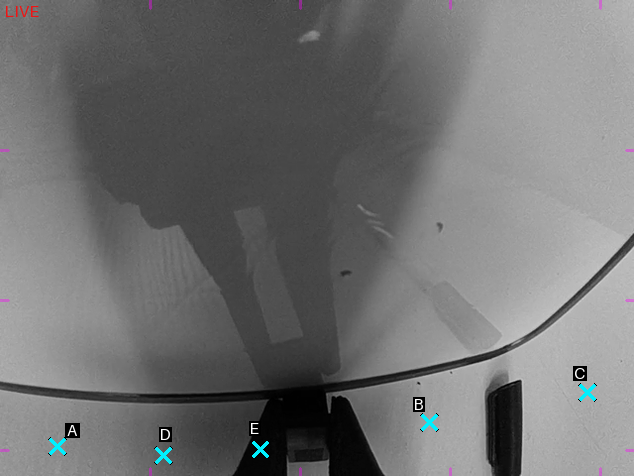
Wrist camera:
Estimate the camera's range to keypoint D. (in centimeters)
approximately 9.1 cm
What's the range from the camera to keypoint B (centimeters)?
approximately 11.2 cm
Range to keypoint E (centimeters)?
approximately 6.6 cm
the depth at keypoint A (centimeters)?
approximately 8.2 cm
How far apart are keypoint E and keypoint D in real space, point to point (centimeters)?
approximately 5.1 cm
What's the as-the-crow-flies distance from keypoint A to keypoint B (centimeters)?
approximately 13.8 cm
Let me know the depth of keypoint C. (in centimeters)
approximately 13.0 cm
